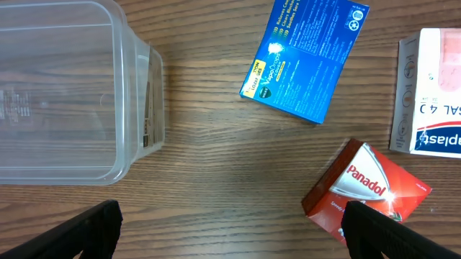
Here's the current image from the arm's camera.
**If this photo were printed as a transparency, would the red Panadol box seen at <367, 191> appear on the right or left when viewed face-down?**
left

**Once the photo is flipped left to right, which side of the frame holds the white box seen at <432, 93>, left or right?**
left

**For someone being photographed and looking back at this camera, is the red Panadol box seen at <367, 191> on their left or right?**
left

